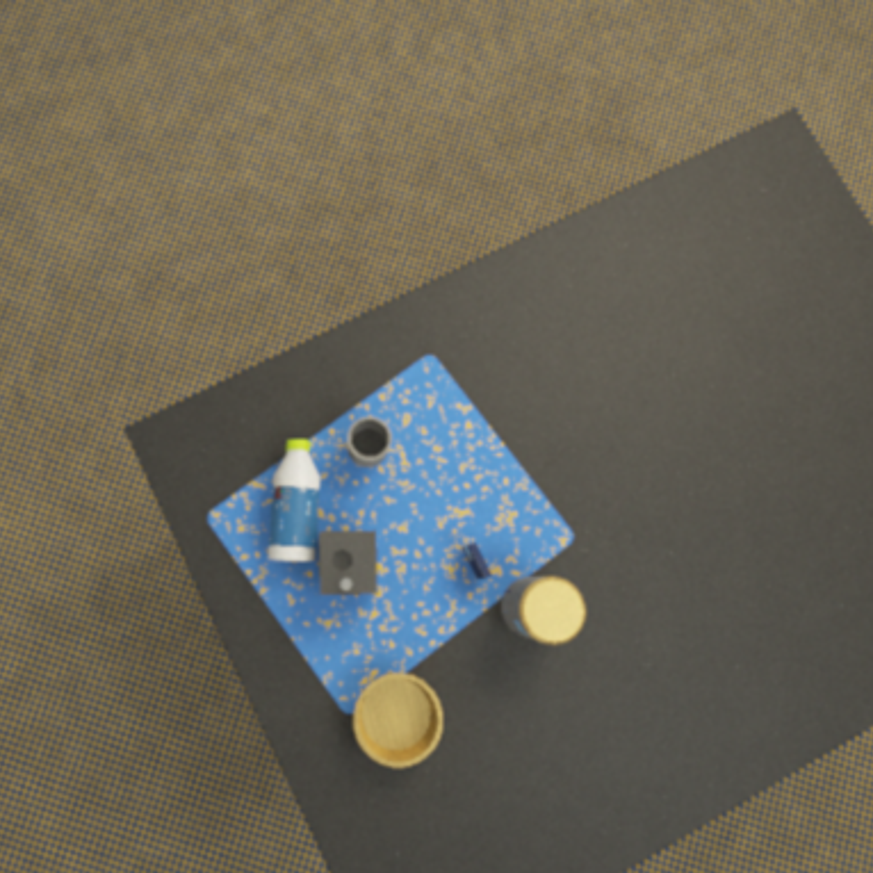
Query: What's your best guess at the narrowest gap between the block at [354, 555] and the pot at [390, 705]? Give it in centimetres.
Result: 9.5
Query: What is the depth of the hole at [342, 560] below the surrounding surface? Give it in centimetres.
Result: 1.1
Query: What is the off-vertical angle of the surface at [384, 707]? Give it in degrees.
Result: 90
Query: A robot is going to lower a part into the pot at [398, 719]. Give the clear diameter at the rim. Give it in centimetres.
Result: 9.4
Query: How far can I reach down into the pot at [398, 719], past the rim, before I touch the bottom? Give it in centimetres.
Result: 3.9
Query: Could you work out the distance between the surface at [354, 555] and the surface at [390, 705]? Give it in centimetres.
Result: 20.0
